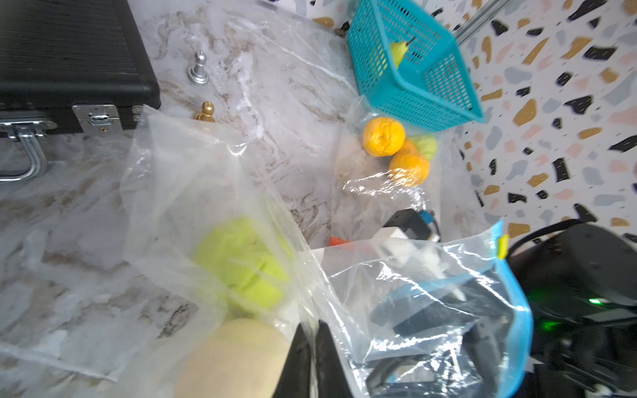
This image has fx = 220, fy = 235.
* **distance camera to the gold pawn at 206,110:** 26cm.
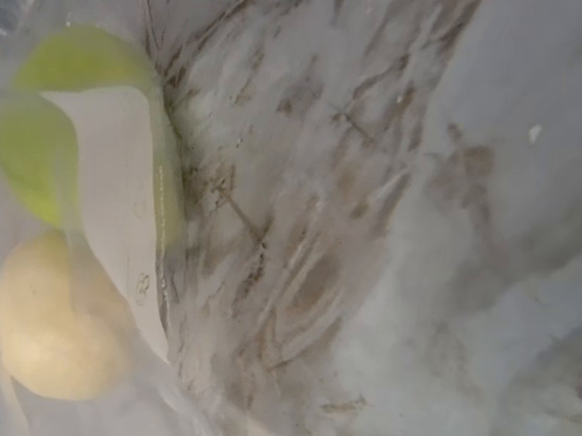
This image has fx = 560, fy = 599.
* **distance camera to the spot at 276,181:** 20cm.
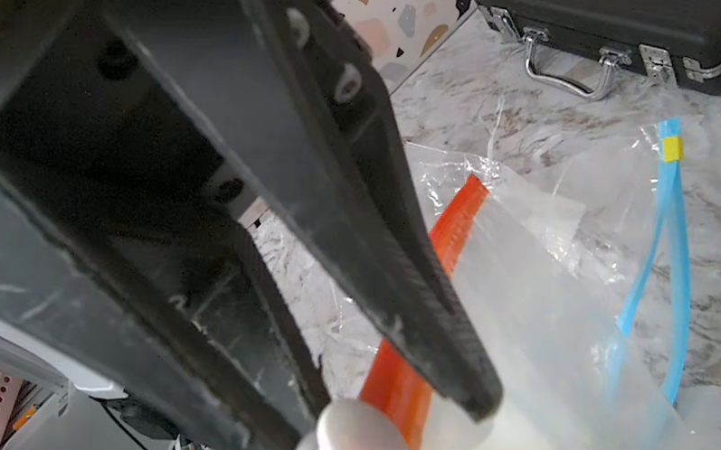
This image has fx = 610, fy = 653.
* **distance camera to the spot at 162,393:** 11cm.
